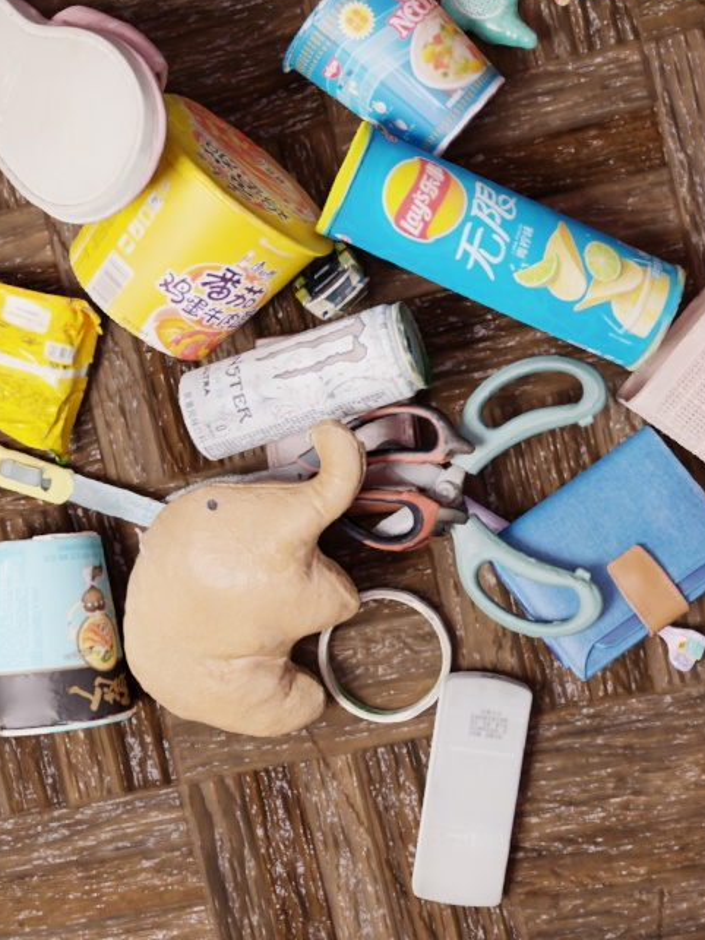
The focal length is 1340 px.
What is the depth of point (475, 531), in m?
0.795
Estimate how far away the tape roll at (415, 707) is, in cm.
86.7
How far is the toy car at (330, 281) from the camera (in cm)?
82.4
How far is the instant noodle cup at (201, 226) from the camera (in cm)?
81.6
